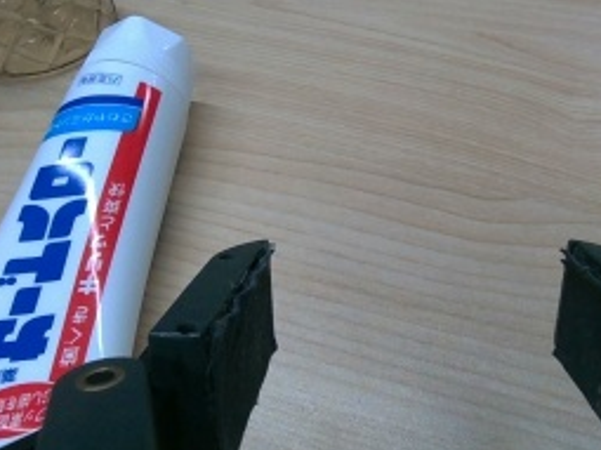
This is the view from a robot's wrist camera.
Input: How far is the tube seen at (x=71, y=229) from me, looking through this camera?
A) 6.2 inches
B) 9.1 inches
C) 13.4 inches
Output: A
Input: Which one is deeper in the image, the point at (x=227, y=215) or the point at (x=430, y=316)?
A) the point at (x=430, y=316)
B) the point at (x=227, y=215)
Output: B
Input: Measure how much further back the point at (x=371, y=76) is relative to the point at (x=286, y=305).
A) 1.3 inches
B) 2.4 inches
Output: B
Input: Report the depth value at the point at (x=107, y=300).
A) 12.2 inches
B) 5.9 inches
C) 2.8 inches
D) 25.4 inches
Output: B
Input: Based on this photo, what's the distance between the point at (x=227, y=215) and the tube seen at (x=71, y=229)?
A) 3.1 inches
B) 2.0 inches
Output: B
Input: What's the range from the camera to the point at (x=12, y=246)?
A) 6.2 inches
B) 19.3 inches
C) 33.9 inches
D) 11.0 inches
Output: A
Input: Checking: how far is the point at (x=83, y=307) from my camera right now?
A) 5.8 inches
B) 2.1 inches
C) 4.1 inches
D) 2.9 inches
Output: A
